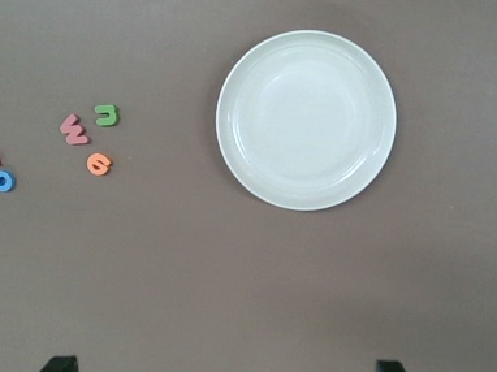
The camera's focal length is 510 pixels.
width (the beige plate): 20.1 centimeters
